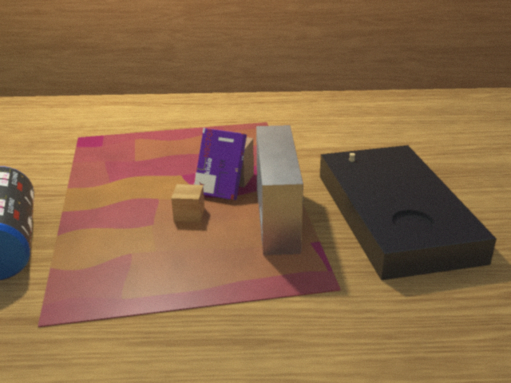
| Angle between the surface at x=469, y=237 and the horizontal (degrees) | 1 |
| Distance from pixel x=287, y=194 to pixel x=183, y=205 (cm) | 13.5 |
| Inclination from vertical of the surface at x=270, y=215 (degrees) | 0 |
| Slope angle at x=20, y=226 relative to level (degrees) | 58 |
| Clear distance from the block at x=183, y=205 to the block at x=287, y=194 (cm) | 6.2 |
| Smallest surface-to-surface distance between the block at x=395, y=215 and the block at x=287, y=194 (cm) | 4.4 |
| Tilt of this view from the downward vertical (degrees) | 59 |
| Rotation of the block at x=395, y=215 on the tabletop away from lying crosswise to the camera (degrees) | 79 |
